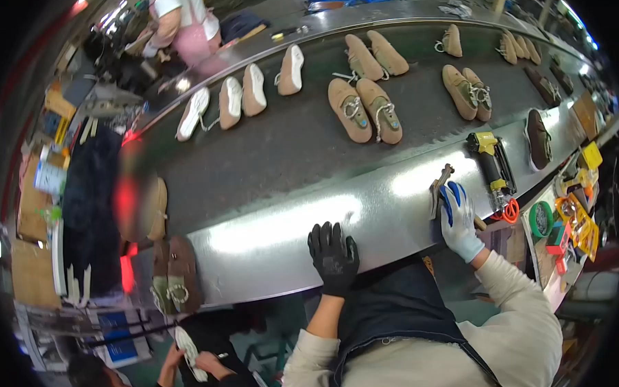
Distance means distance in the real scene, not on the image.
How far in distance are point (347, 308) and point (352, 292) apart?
4.8cm

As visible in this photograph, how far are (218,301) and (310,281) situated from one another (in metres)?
0.285

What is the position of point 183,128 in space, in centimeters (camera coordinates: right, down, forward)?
(-49.1, -25.7, 69.3)

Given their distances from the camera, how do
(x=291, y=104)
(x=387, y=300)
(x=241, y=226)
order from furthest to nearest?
(x=291, y=104), (x=241, y=226), (x=387, y=300)

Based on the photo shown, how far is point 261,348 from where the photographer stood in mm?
995

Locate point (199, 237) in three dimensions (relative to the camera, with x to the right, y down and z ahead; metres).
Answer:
(-0.334, 0.131, 0.569)

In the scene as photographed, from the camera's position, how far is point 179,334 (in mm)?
575

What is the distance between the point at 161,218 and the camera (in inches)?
24.76

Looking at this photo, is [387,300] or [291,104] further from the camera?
[291,104]

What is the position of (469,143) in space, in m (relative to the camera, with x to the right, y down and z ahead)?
(0.462, -0.146, 0.466)

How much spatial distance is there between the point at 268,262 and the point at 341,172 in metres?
0.305

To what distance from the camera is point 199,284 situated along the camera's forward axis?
538mm

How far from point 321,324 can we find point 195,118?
827mm

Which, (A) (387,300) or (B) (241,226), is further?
(B) (241,226)

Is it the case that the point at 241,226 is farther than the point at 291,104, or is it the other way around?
the point at 291,104

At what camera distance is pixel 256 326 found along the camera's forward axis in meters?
1.023

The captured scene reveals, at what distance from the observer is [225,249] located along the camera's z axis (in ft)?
1.771

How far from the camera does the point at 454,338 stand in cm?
19.0

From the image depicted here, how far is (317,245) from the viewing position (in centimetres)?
46.1

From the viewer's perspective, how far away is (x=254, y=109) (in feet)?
2.166

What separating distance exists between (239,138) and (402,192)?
54.0 centimetres

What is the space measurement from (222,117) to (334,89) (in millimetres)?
388

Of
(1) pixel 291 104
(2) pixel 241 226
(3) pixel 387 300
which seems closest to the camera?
(3) pixel 387 300
